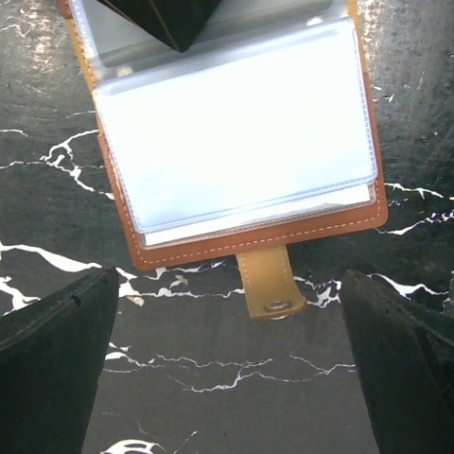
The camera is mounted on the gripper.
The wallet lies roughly 0.049 m from the fingertips.
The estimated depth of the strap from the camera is 0.173 m.
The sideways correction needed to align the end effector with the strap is 0.016 m to the right.
